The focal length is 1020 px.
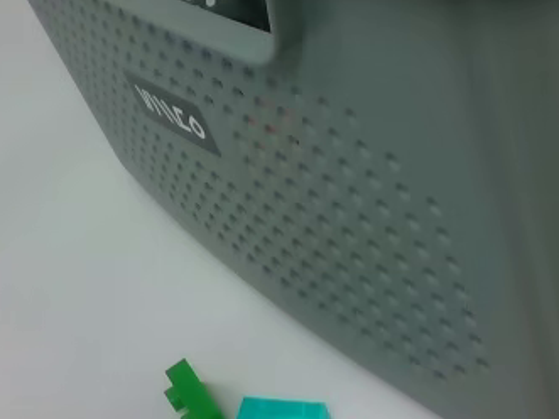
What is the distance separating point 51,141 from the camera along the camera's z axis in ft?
1.830

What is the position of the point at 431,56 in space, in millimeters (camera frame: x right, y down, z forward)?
(30, -31, 207)

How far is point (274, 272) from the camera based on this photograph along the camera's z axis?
36.9cm

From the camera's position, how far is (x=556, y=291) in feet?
0.790

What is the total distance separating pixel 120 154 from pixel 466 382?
23.2 cm

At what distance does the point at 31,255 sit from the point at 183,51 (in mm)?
219

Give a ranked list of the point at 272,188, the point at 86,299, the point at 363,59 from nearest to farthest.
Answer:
the point at 363,59, the point at 272,188, the point at 86,299

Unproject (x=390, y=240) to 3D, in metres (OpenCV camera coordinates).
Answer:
(0.030, 0.008, 0.279)

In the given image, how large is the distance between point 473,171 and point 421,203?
1.12 inches

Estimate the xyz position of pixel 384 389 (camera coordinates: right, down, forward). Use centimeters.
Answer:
(3.7, 6.4, 36.9)

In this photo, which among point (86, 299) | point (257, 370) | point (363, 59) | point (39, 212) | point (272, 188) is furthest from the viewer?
point (39, 212)

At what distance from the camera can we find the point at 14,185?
0.538m

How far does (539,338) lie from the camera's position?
25.8 centimetres

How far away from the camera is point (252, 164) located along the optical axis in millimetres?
319

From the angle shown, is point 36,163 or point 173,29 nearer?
point 173,29

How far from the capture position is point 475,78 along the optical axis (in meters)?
0.203

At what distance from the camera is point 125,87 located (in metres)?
0.379

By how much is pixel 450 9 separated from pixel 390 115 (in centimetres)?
4.6

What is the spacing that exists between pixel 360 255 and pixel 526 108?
11.0 cm

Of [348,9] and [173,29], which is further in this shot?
[173,29]

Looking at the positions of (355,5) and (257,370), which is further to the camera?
(257,370)

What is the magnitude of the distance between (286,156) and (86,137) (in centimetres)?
27.6

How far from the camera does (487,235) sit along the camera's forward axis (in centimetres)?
24.0
